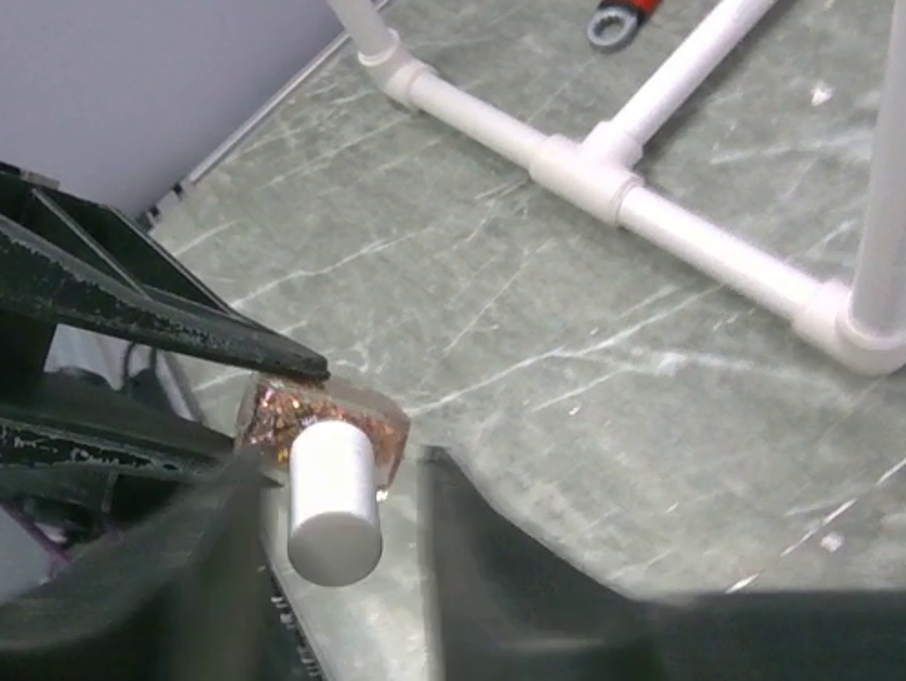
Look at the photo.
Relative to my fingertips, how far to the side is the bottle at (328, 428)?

Left 0.3 centimeters.

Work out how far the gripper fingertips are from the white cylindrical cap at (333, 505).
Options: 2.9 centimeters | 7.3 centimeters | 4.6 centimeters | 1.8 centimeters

1.8 centimeters

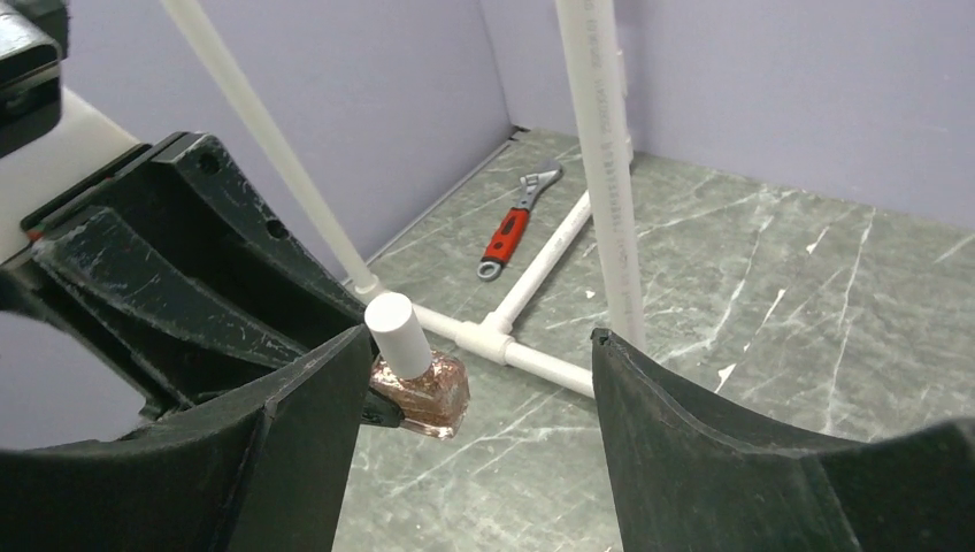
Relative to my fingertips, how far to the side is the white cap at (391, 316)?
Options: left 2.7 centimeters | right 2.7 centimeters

left 2.7 centimeters

